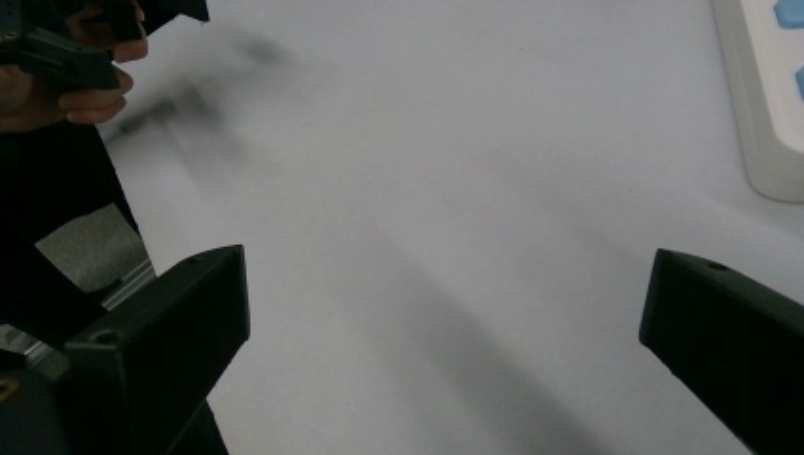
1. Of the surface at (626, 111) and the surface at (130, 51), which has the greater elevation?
the surface at (130, 51)
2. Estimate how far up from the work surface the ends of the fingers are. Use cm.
approx. 7.2 centimeters
